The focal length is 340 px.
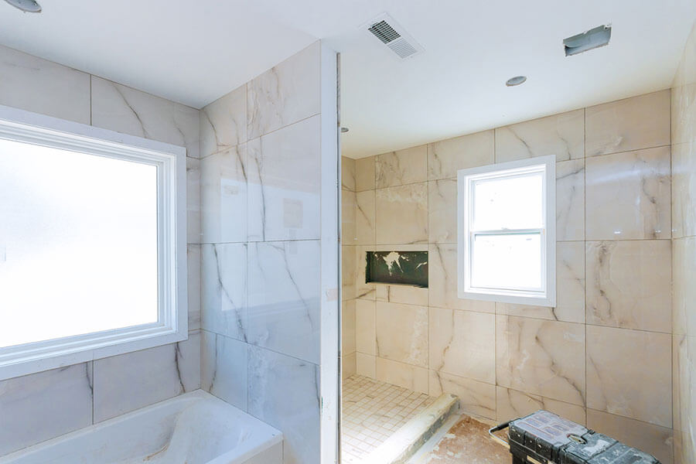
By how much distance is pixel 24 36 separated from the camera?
1.54 metres

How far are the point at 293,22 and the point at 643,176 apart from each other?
2.28 m

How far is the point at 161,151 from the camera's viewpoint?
85.0 inches

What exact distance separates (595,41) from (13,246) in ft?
9.90

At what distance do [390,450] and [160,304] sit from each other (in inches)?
70.1

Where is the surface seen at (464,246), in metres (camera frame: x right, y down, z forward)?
(1.00, 0.12, 2.90)

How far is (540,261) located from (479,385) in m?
1.13

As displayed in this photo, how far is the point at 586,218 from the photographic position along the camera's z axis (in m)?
2.34

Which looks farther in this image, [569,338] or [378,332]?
[378,332]

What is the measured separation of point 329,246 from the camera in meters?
1.62

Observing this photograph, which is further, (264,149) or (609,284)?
(609,284)

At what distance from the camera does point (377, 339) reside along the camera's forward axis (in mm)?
3537

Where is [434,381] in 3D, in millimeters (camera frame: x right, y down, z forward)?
(789, 1369, 3084)

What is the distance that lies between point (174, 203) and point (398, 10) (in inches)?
68.6

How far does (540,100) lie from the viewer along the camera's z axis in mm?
2238

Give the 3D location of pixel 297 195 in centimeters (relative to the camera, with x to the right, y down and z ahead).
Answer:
(-26, -19, 170)

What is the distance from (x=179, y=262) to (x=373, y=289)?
2.00 m

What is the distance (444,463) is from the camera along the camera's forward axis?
7.21ft

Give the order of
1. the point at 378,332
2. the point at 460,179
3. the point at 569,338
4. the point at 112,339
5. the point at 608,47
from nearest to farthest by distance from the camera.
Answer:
the point at 608,47
the point at 112,339
the point at 569,338
the point at 460,179
the point at 378,332

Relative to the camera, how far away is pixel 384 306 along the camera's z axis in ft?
11.5

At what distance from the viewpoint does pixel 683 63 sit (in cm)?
168

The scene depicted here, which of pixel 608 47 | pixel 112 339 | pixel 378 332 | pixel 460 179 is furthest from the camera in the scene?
pixel 378 332
